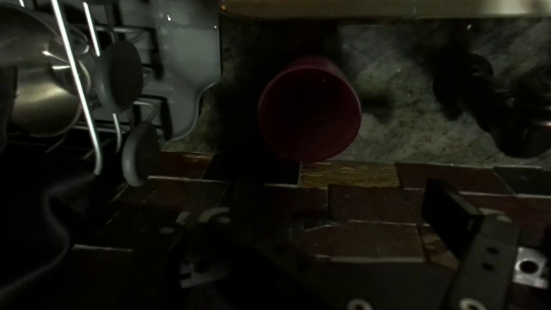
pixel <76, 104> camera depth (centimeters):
26
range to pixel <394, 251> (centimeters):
23
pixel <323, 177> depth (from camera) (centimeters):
32
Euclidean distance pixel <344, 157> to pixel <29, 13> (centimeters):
29
